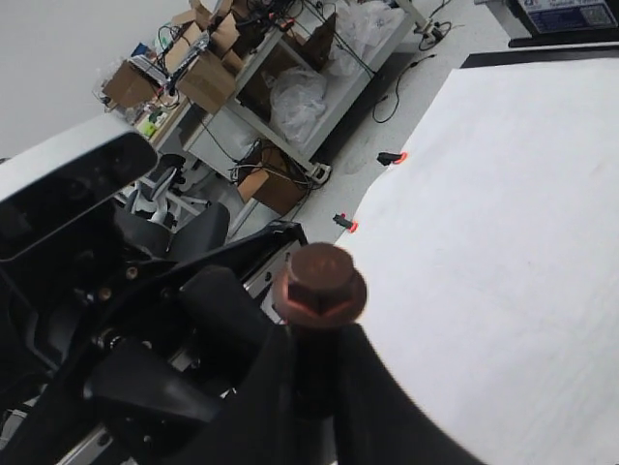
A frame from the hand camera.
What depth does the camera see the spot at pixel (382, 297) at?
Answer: About 57.1 cm.
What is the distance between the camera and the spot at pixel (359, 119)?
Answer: Looks like 236.3 cm.
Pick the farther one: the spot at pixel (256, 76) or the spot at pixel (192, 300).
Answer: Looks like the spot at pixel (256, 76).
